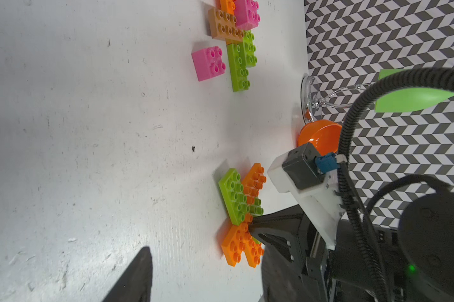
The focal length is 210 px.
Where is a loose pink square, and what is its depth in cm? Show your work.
Location: (209, 62)
Edges: (194, 66), (222, 59)
Size in the image = sqrt((222 - 194)**2 + (66 - 59)**2) = 29 px
Real size ~ 3.7 cm
Depth = focal length * real size / size in the image = 210 * 3.7 / 29 = 26.8 cm
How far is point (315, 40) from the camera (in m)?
0.719
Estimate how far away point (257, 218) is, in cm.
28.7
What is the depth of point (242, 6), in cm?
28.6
